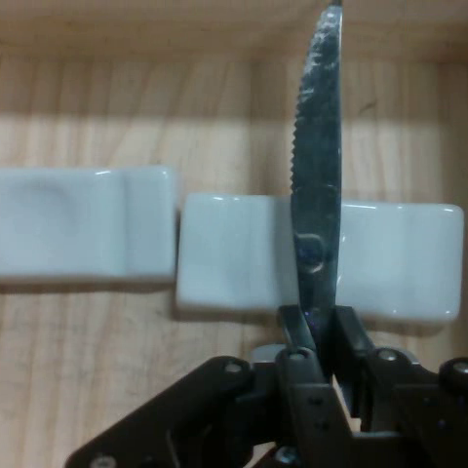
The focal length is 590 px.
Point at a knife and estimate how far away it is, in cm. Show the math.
Location: (317, 185)
Endpoints: (293, 156), (340, 157)
Apparent size = sqrt((340 - 293)^2 + (157 - 156)^2) = 47 px
Physical size ≈ 1.5 cm
Depth = focal length * physical size / apparent size = 590 * 1.5 / 47 = 18.8 cm
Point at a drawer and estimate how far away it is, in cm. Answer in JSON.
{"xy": [199, 87], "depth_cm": 26.7}
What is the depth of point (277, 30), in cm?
24.7
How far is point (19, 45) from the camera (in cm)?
26.4
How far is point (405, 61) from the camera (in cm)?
26.5
